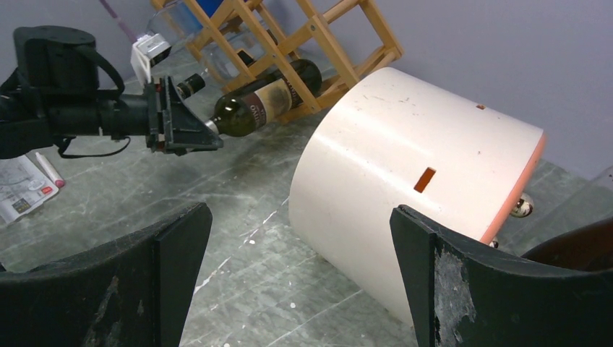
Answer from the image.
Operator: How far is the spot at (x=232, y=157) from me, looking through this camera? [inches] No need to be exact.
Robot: 23 inches.
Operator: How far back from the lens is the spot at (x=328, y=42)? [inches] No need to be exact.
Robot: 16 inches.
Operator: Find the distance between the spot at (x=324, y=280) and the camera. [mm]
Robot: 441 millimeters.
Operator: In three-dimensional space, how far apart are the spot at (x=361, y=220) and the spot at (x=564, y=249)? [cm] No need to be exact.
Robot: 20 centimeters.
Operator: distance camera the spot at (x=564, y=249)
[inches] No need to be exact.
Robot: 11 inches.
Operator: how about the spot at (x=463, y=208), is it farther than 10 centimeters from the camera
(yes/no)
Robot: Yes.
